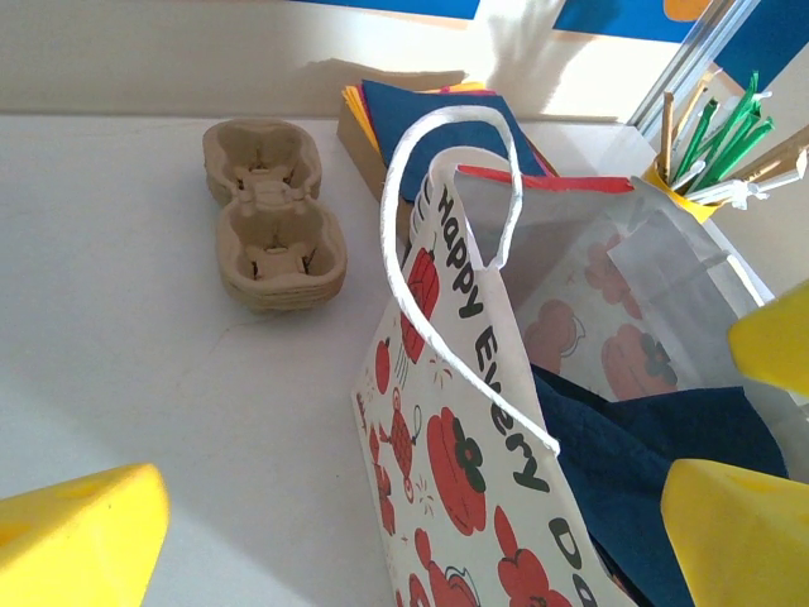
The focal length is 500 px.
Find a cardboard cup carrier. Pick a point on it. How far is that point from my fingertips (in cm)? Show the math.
Where the fingertips would meet: at (413, 488), depth ≈ 9.4 cm
Cardboard cup carrier: at (272, 209), depth ≈ 44.1 cm
Forward = object depth - fingertip depth = 44.1 - 9.4 = 34.7 cm
Right of the fingertips ≈ -12.0 cm
Down from the fingertips ≈ -11.8 cm
Straight-line distance = √(forward² + right² + down²) = √(34.7² + (-12.0)² + (-11.8)²) = 38.6 cm
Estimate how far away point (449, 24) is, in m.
0.622
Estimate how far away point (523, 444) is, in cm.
16.5
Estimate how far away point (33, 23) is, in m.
0.480
